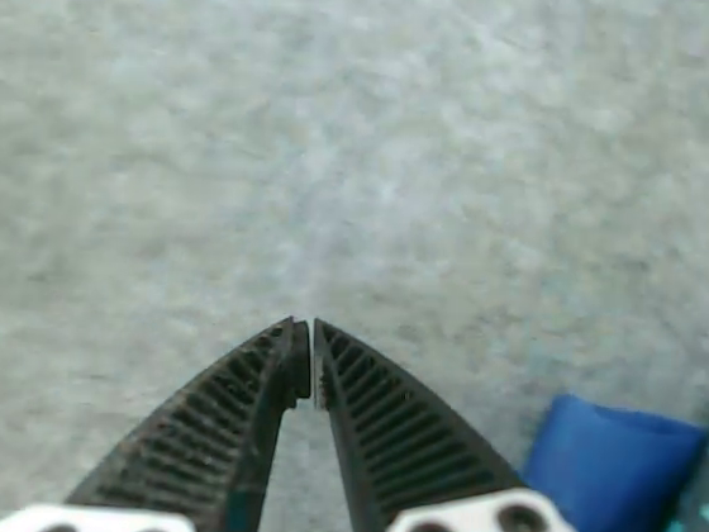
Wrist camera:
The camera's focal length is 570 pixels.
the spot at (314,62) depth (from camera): 14 cm.
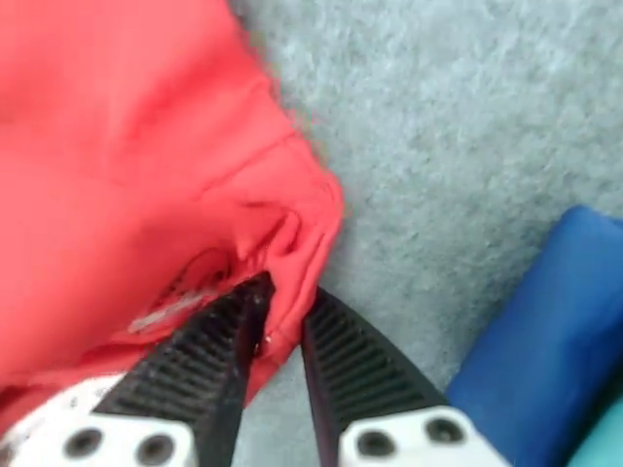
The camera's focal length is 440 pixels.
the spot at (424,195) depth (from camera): 11 cm.
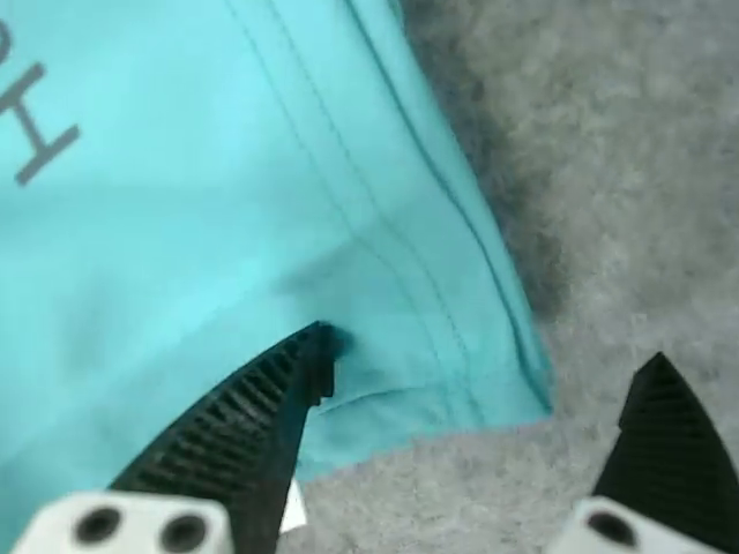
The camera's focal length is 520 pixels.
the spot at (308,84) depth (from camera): 11 cm.
